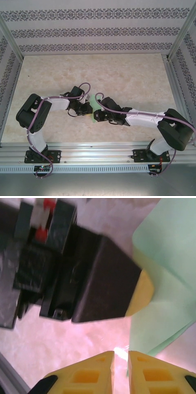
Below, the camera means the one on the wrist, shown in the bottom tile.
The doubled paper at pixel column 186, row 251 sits 0.101 m from the gripper's fingertips.
